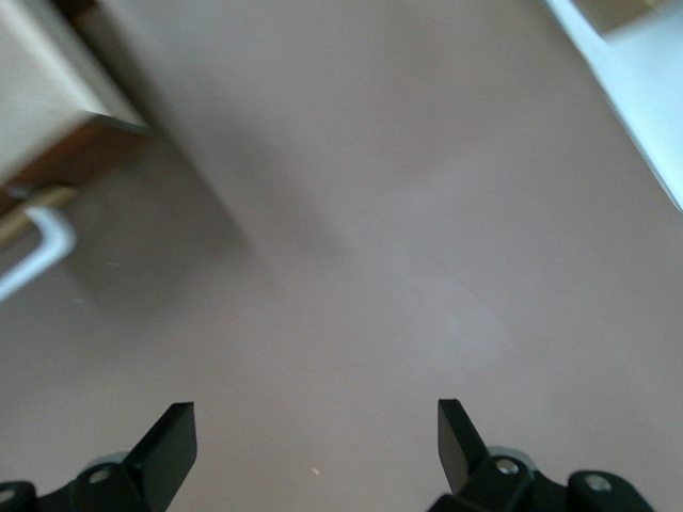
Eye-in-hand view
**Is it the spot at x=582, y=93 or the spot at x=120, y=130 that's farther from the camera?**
The spot at x=582, y=93.

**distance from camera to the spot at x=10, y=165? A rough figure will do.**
23 centimetres.

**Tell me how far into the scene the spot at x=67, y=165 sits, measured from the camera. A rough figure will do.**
27 centimetres.

